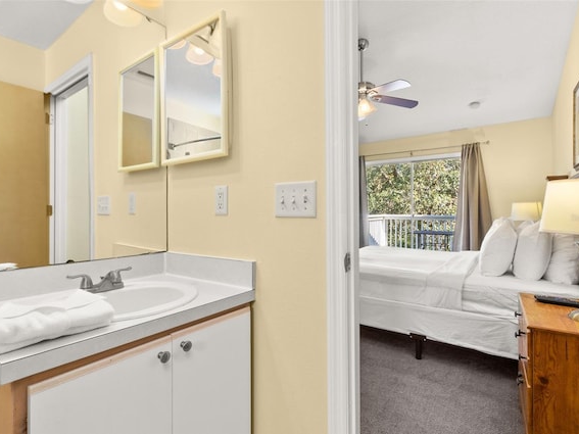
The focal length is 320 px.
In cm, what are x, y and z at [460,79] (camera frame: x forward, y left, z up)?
(345, -181, 146)

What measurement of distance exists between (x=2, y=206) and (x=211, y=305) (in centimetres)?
79

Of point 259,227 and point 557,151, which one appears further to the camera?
point 557,151

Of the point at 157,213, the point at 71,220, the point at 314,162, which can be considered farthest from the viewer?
the point at 157,213

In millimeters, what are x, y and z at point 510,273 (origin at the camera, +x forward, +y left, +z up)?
(2342, -1584, -405)

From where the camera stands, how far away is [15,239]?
106cm

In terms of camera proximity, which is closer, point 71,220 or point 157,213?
point 71,220

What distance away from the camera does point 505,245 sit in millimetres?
2314

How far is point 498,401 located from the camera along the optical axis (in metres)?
1.86

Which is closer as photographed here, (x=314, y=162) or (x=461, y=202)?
(x=314, y=162)

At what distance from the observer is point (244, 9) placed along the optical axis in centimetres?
121

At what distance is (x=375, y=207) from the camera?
624 centimetres

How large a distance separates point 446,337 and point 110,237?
2187 mm

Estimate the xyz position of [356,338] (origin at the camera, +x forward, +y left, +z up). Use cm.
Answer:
(106, -22, -40)

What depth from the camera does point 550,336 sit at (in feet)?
4.23

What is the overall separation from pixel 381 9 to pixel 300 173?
1.96 m

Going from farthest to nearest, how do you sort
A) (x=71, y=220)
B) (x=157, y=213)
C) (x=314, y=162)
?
(x=157, y=213), (x=71, y=220), (x=314, y=162)

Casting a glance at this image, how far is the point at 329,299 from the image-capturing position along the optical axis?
1.01m

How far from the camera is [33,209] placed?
3.73 feet

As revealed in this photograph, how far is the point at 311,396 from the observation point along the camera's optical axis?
106 cm

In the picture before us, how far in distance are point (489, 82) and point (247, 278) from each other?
3.71m

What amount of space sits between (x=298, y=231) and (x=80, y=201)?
0.95 meters

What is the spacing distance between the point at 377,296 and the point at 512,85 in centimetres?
294
